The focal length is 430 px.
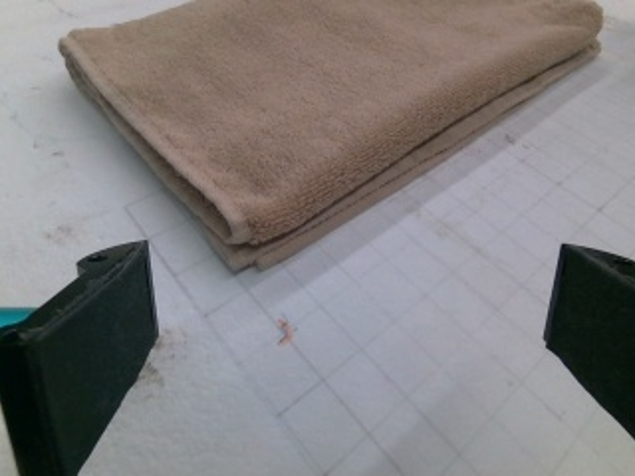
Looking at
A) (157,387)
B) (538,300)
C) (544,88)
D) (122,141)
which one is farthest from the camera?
(544,88)

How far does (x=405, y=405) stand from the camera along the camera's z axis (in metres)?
0.15

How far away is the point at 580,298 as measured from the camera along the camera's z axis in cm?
8.8

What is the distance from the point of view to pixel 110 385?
0.243 ft

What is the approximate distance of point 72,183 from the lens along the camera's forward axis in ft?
0.67

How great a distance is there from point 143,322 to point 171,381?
0.229 ft

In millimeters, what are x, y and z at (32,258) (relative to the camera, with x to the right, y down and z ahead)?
(-118, 9, 174)

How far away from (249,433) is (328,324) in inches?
1.97

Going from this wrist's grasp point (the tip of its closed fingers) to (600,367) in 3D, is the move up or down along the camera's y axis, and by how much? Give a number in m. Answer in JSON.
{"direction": "down", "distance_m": 0.018}

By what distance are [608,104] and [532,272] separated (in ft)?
0.61

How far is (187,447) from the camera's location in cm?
13.6

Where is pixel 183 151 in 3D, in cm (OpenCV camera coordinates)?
(-6.0, -3.9, 19.3)

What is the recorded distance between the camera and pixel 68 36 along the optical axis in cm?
23.7

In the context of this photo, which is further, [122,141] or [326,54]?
[326,54]

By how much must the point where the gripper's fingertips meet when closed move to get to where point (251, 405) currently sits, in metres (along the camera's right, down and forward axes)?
(-0.030, 0.050, 0.033)

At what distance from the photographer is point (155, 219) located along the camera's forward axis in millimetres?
195

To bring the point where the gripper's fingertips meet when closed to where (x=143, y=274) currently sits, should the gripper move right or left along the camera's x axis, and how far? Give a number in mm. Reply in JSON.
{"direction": "left", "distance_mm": 44}

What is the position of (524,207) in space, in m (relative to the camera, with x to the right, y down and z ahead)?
(0.108, -0.016, 0.227)

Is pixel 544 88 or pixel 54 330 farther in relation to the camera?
pixel 544 88

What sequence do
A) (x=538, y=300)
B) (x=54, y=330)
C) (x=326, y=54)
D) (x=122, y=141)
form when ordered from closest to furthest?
1. (x=54, y=330)
2. (x=538, y=300)
3. (x=122, y=141)
4. (x=326, y=54)

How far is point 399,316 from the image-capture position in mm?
176

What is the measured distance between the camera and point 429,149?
24.0cm

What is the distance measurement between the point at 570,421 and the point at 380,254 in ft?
0.31

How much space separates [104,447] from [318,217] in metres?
0.12

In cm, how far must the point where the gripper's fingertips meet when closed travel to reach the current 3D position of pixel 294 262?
7.6

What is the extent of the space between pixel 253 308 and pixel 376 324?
0.162ft

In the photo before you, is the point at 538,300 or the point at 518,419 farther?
the point at 538,300
